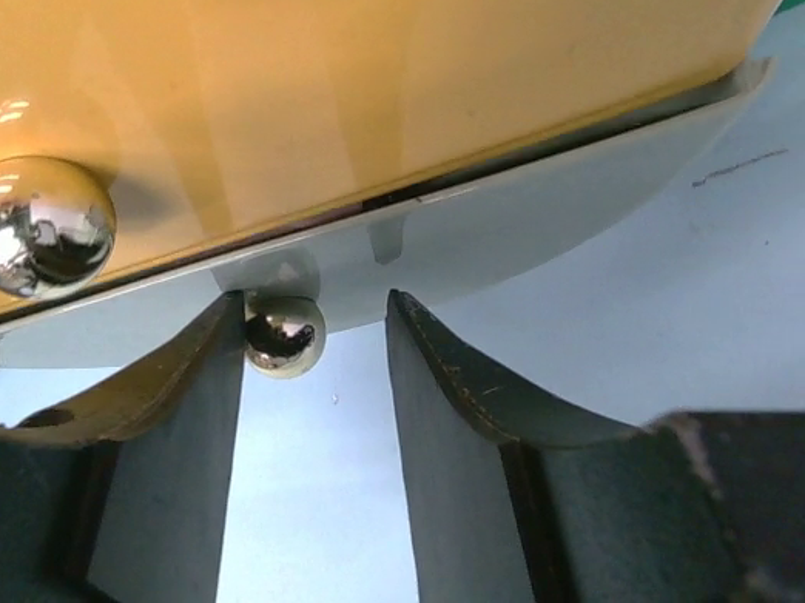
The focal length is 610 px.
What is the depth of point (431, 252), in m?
0.14
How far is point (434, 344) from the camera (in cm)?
10.6
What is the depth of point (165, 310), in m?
0.15
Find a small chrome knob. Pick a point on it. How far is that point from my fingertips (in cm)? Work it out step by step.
Where the fingertips would meet: pixel (315, 305), depth ≈ 14.9 cm
Small chrome knob: pixel (37, 218), depth ≈ 8.3 cm
Ahead = object depth - fingertip depth = 8.3 - 14.9 = -6.6 cm
Right of the fingertips ≈ -3.8 cm
Down from the fingertips ≈ -1.9 cm
Straight-line distance = √(ahead² + right² + down²) = √((-6.6)² + (-3.8)² + (-1.9)²) = 7.8 cm
